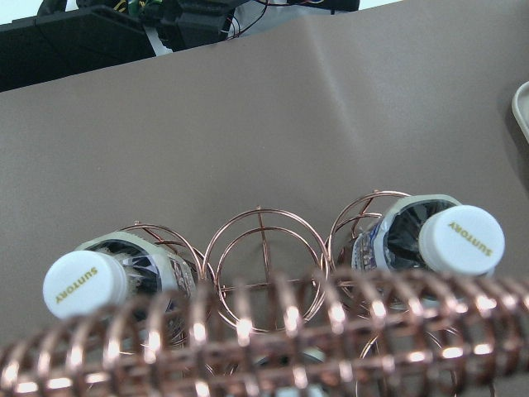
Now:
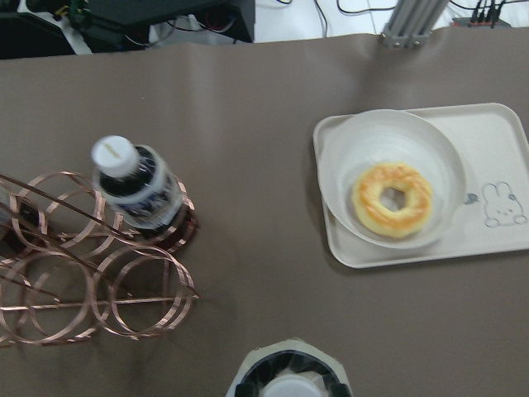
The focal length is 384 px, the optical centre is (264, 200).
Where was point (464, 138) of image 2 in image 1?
out of view
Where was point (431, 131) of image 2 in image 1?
out of view
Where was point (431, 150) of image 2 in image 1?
out of view
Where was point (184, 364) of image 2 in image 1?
out of view
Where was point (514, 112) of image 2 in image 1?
out of view
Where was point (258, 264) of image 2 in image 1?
hidden
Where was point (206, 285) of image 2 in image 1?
hidden
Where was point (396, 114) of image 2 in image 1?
out of view
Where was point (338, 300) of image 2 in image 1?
out of view
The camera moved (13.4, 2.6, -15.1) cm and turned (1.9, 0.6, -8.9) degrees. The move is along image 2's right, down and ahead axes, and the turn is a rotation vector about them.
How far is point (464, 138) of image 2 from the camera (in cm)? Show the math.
Same point in image 1: out of view, so can't triangulate
Depth ≈ 58.3 cm
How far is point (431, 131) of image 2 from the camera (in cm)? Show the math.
Same point in image 1: out of view, so can't triangulate
Depth ≈ 56.8 cm
